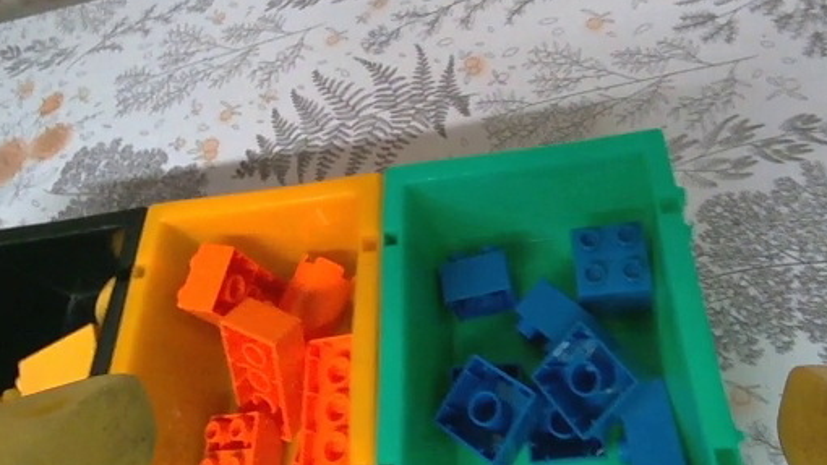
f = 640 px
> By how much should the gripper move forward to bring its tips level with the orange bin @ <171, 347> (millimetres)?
157 millimetres
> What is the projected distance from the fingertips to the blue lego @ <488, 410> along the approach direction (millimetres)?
121 millimetres
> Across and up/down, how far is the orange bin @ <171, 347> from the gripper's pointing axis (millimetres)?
Left by 132 millimetres, then down by 129 millimetres
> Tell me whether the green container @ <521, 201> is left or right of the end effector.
Right
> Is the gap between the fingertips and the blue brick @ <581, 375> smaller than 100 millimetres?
No
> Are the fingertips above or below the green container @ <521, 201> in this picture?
Below
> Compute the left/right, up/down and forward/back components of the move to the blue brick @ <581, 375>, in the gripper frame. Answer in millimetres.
Right by 48 millimetres, then down by 110 millimetres, then forward by 120 millimetres
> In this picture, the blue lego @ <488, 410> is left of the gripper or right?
Right
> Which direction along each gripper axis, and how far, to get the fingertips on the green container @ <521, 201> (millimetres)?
Right by 28 millimetres, then down by 66 millimetres, then forward by 181 millimetres
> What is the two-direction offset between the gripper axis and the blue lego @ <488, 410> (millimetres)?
Right by 12 millimetres, then down by 130 millimetres
